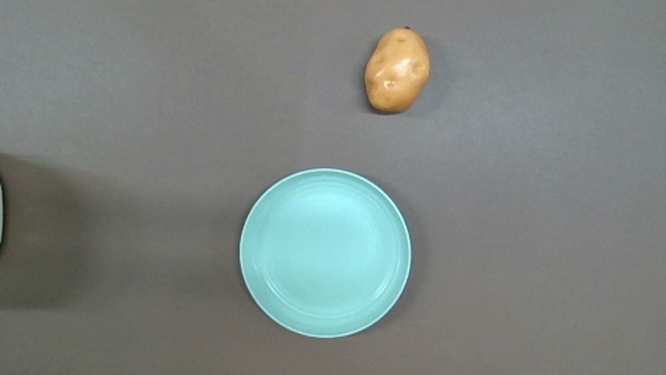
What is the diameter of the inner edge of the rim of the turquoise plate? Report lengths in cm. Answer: 18.5 centimeters
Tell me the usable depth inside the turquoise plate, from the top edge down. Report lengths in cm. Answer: 1.4 centimeters
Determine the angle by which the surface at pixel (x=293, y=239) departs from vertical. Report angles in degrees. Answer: 88 degrees
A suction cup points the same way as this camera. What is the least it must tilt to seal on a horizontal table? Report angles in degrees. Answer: 6 degrees
